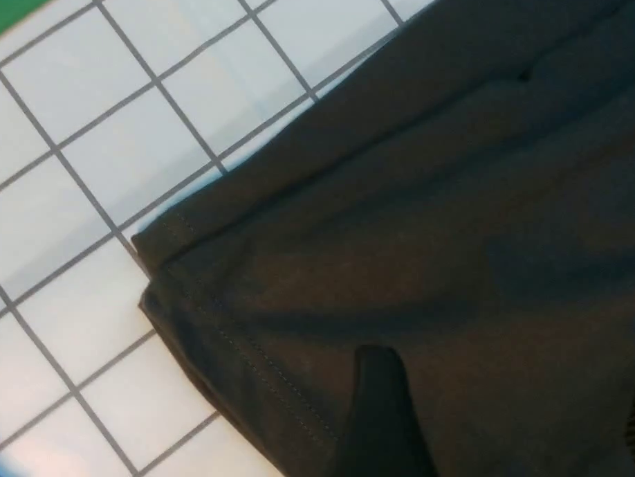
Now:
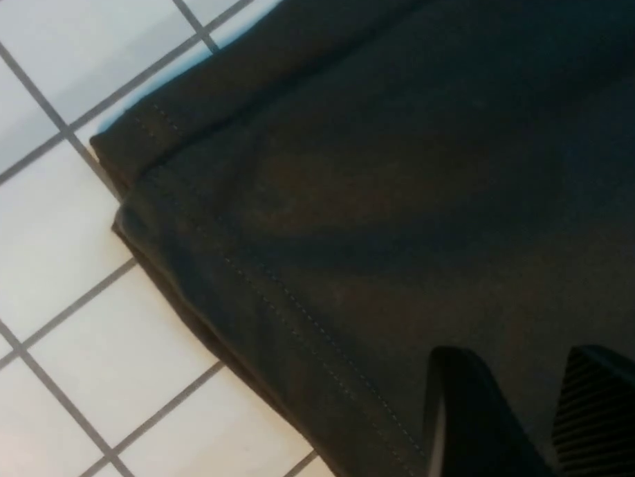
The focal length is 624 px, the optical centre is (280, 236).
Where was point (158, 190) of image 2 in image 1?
[177, 277]
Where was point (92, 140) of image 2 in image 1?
[133, 237]
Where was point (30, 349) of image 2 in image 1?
[81, 391]
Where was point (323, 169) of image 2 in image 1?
[302, 263]
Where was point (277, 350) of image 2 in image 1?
[261, 402]
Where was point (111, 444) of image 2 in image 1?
[138, 468]
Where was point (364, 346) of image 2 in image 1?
[330, 402]
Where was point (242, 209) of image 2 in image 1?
[238, 292]
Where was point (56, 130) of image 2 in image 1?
[109, 230]
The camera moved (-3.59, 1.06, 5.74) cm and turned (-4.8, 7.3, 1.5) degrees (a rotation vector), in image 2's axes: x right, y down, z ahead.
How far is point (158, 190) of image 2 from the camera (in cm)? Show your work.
In image 1: (177, 277)
Lens distortion: small
Without the rotation = (177, 277) rotated by (4.8, -7.3, -1.5) degrees = (94, 229)
Disparity in x = 94 − 158 = -64 px
Pixels from centre = 94 − 280 = -186 px
Depth = (focal length × move right − pixels from centre × move ahead) ÷ disparity = (624 × (-3.59) − (-186) × 5.74) ÷ (-64) = (-2240.16 − (-1067.64)) ÷ (-64) = -1172.52 ÷ (-64) = 18.3 cm
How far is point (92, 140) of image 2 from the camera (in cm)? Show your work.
In image 1: (133, 237)
Lens distortion: small
Without the rotation = (133, 237) rotated by (4.8, -7.3, -1.5) degrees = (45, 189)
Disparity in y = 189 − 140 = 49 px
Pixels from centre = 189 − 236 = -47 px
Depth = (focal length × move down − pixels from centre × move ahead) ÷ disparity = (624 × 1.06 − (-47) × 5.74) ÷ 49 = (661.44 − (-269.78)) ÷ 49 = 931.22 ÷ 49 = 19.0 cm
